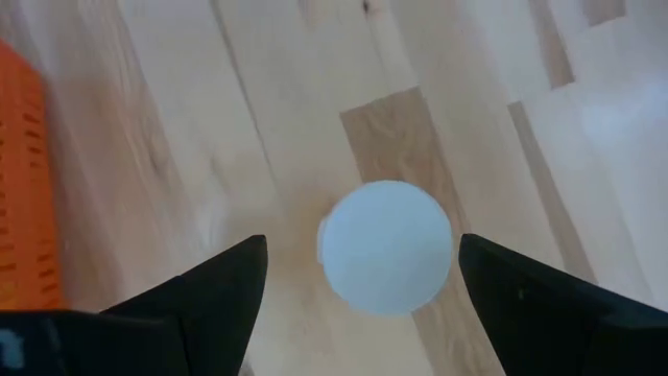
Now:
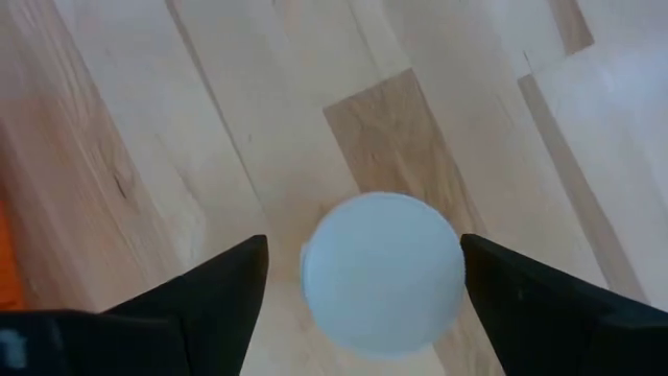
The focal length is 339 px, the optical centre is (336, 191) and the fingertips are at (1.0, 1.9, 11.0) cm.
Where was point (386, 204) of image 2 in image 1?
[393, 191]
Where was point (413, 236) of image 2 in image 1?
[413, 219]
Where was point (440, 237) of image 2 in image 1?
[436, 223]
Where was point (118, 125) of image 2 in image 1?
[158, 108]
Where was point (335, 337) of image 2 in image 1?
[344, 296]
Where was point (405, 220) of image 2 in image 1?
[407, 206]
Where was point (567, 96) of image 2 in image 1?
[549, 123]
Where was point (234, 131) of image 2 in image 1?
[261, 127]
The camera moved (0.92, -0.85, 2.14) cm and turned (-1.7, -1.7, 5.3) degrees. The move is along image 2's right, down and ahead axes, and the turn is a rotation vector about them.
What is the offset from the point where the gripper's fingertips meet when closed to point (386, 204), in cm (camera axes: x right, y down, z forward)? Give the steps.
Match in image 1: (393, 191)
Lens distortion: small
Without the rotation = (393, 191) rotated by (1.7, 1.7, -5.3) degrees = (403, 175)
Disparity in y = 175 - 204 = -29 px
Pixels from centre = 175 - 191 = -16 px
Depth = (focal length * move down - pixels from centre * move ahead) / disparity = (339 * (-0.85) - (-16) * 2.14) / (-29) = (-288.15 - (-34.24)) / (-29) = -253.91 / (-29) = 8.8 cm
Right of the camera = (x - centre x) * depth / focal length = (386 - 336) * 8.8 / 339 = 1.3 cm
Down from the camera = (y - centre y) * depth / focal length = (204 - 191) * 8.8 / 339 = 0.3 cm
Offset = (right, down, depth) - fingertips = (1.3, 0.3, 8.8) - (1.0, 1.9, 11.0) = (0.3, -1.6, -2.2) cm
Is that point where the fingertips would close? no
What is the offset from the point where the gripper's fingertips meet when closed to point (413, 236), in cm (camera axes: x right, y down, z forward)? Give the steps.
Match in image 1: (413, 219)
Lens distortion: small
Without the rotation = (413, 219) rotated by (1.7, 1.7, -5.3) degrees = (425, 201)
Disparity in y = 201 - 236 = -35 px
Pixels from centre = 201 - 191 = 10 px
Depth = (focal length * move down - pixels from centre * move ahead) / disparity = (339 * (-0.85) - 10 * 2.14) / (-35) = (-288.15 - 21.4) / (-35) = -309.55 / (-35) = 8.8 cm
Right of the camera = (x - centre x) * depth / focal length = (413 - 336) * 8.8 / 339 = 2.0 cm
Down from the camera = (y - centre y) * depth / focal length = (236 - 191) * 8.8 / 339 = 1.2 cm
Offset = (right, down, depth) - fingertips = (2.0, 1.2, 8.8) - (1.0, 1.9, 11.0) = (1.0, -0.7, -2.2) cm
Is that point where the fingertips would close? maybe
